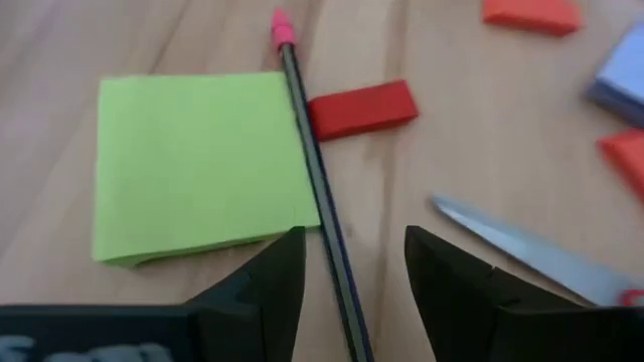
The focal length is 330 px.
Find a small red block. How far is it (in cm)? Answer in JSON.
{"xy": [363, 109], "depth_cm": 14.4}
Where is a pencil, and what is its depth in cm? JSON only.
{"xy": [321, 196], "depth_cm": 12.7}
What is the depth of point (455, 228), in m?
0.130
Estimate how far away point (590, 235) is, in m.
0.131
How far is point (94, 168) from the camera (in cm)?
13.4
